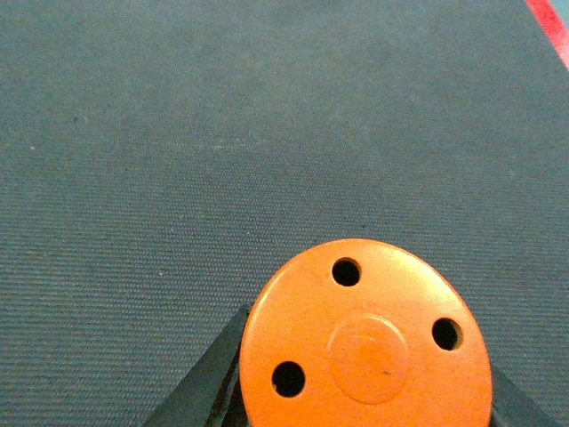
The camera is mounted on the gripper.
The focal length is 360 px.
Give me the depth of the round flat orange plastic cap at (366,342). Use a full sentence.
The range from the camera to the round flat orange plastic cap at (366,342) is 66 mm.
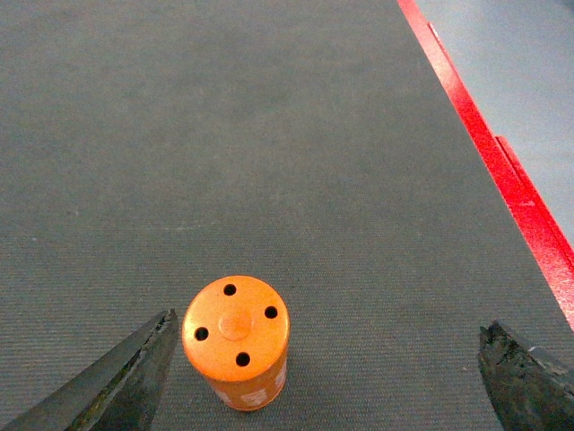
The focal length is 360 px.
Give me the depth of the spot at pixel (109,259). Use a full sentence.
The range from the camera to the spot at pixel (109,259) is 249 mm.
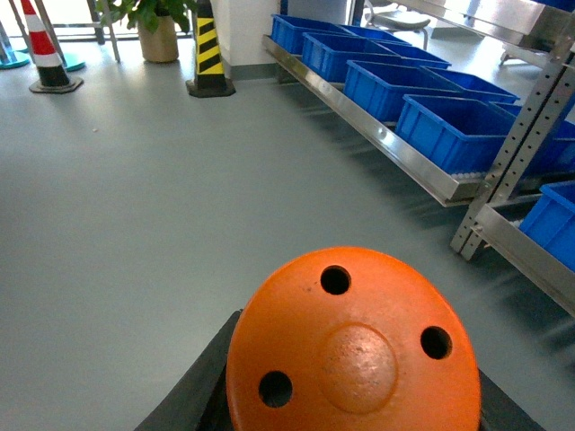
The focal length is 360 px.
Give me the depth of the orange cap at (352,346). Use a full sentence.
The range from the camera to the orange cap at (352,346) is 65 mm.
